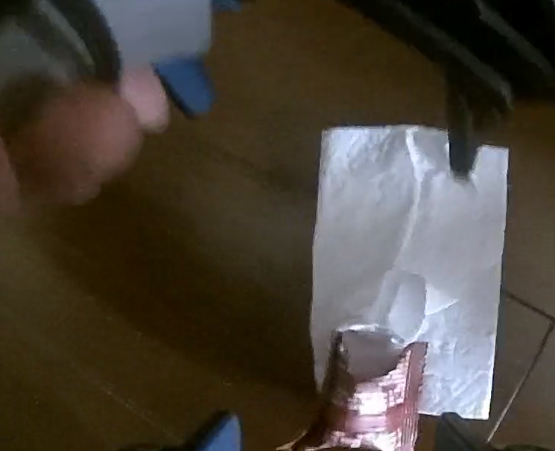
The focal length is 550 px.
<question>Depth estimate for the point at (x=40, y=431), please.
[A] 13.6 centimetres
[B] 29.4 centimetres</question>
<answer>B</answer>
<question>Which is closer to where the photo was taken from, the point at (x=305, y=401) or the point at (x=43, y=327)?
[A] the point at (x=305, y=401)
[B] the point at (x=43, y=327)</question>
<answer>A</answer>
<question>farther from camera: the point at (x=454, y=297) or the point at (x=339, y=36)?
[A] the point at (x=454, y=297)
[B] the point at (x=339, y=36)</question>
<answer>B</answer>
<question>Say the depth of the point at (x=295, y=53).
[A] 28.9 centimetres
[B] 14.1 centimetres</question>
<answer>A</answer>
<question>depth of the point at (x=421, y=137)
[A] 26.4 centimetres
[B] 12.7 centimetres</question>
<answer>A</answer>
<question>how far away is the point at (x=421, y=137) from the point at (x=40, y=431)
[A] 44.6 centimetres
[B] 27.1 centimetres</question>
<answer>B</answer>
